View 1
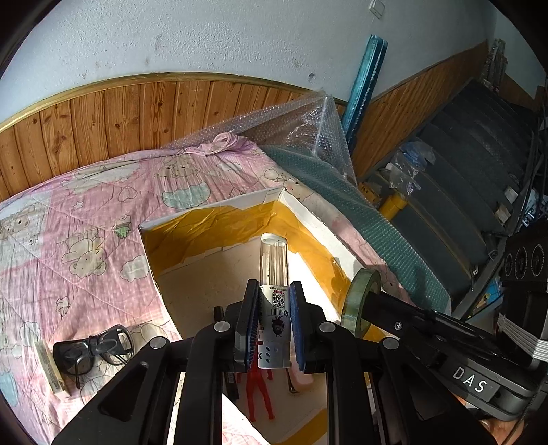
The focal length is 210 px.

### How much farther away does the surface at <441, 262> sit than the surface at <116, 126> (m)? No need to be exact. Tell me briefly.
That's about 0.75 meters.

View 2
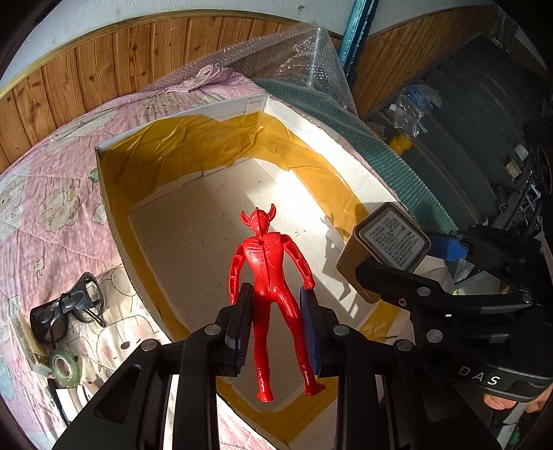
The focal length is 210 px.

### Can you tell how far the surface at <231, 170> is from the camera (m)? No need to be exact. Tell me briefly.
About 0.31 meters.

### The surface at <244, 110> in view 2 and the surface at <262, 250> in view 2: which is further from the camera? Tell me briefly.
That would be the surface at <244, 110> in view 2.

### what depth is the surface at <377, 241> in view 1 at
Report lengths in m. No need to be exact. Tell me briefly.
0.52 meters or so.

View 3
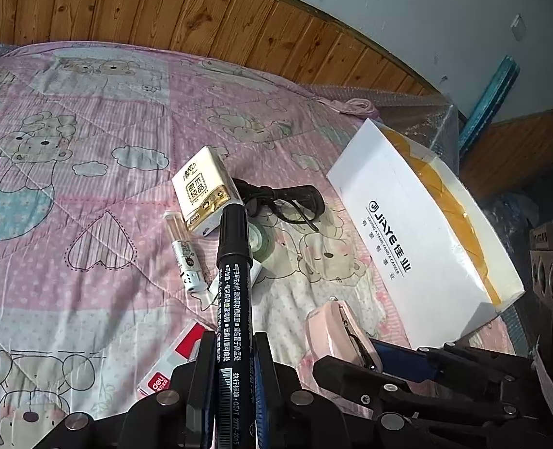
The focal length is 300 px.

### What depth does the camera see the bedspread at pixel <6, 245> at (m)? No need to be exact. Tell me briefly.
Roughly 0.17 meters from the viewpoint.

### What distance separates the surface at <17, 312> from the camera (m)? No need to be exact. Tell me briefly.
That's 0.15 meters.

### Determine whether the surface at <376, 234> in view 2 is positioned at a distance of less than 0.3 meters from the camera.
Yes

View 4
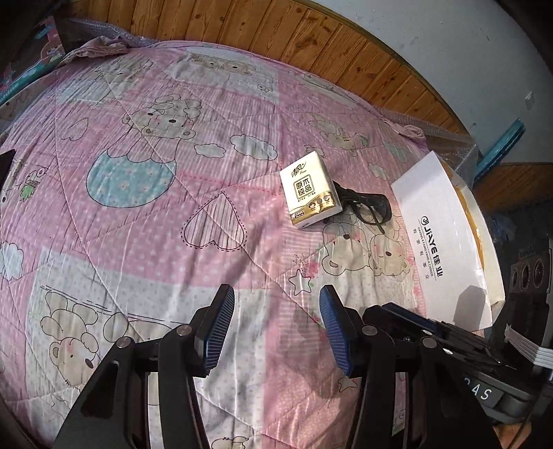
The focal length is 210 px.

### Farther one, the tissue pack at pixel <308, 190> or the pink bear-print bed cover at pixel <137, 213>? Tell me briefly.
The tissue pack, by depth.

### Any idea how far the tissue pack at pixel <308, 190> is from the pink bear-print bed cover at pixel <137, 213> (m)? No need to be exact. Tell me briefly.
The distance is about 0.18 meters.

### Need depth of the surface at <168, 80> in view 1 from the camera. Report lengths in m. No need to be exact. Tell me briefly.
Looks like 0.35 meters.

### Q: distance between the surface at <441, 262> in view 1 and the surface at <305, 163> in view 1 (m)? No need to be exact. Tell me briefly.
Somewhere around 1.20 meters.

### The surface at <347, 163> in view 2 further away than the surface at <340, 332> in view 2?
Yes

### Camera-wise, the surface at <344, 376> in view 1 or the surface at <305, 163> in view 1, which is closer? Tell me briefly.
The surface at <344, 376> in view 1.

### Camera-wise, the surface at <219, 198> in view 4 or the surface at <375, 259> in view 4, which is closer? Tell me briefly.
That would be the surface at <219, 198> in view 4.

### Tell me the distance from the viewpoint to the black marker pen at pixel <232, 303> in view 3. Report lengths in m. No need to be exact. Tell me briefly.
The black marker pen at pixel <232, 303> in view 3 sits about 0.11 meters away.

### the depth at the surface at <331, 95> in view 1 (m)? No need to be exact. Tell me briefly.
The surface at <331, 95> in view 1 sits about 0.63 meters away.

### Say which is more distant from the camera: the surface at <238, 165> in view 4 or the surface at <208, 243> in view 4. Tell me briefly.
The surface at <238, 165> in view 4, I'd say.

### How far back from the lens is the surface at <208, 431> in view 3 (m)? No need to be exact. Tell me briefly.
Looks like 0.06 meters.

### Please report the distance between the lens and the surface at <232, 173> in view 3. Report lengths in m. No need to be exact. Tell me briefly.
The depth is 0.36 meters.

